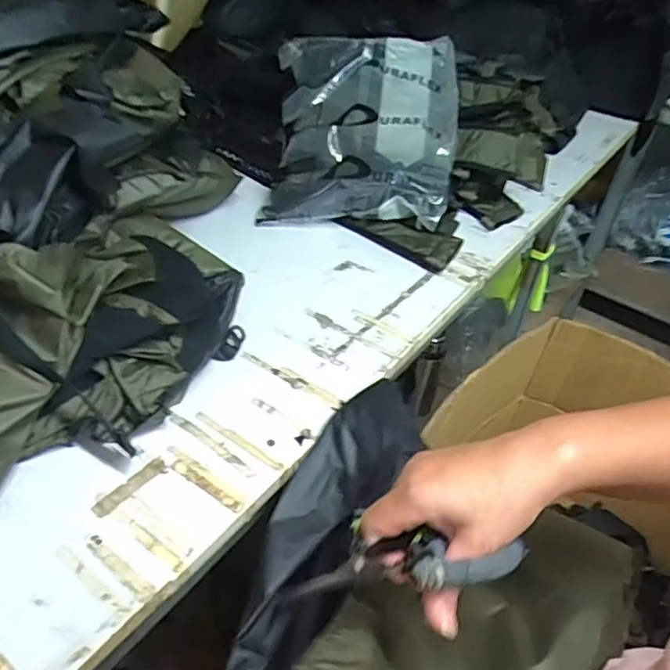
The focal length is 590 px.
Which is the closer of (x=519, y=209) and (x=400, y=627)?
(x=400, y=627)

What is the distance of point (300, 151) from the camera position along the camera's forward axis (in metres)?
0.840

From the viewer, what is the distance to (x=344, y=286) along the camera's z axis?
0.728m

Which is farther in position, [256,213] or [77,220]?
[256,213]

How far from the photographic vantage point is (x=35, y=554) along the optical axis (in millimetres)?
429

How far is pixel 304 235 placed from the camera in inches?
31.30

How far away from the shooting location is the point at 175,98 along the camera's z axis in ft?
2.023

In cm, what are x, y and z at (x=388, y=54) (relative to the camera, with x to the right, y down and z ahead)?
(8.1, -42.4, 88.9)

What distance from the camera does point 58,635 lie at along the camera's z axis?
39.1cm

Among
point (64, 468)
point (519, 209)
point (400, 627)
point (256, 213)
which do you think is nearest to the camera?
point (400, 627)

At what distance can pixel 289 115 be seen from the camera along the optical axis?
88.3 cm

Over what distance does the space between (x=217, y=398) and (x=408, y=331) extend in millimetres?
232

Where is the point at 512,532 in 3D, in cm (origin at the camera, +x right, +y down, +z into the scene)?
(10.5, 11.8, 35.0)

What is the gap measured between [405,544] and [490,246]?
1.807 ft

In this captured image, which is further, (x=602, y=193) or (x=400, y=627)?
(x=602, y=193)

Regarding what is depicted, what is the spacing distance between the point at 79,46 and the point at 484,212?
56.5cm

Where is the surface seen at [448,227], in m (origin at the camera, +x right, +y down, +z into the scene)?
(0.164, -0.156, 0.856)

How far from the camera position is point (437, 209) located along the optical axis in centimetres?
78.7

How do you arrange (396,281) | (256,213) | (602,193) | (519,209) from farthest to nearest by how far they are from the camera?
1. (602,193)
2. (519,209)
3. (256,213)
4. (396,281)

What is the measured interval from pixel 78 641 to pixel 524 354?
938 mm

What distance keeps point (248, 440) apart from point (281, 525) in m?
0.082

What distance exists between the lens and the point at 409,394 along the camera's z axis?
4.203ft

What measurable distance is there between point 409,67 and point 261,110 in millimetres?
239
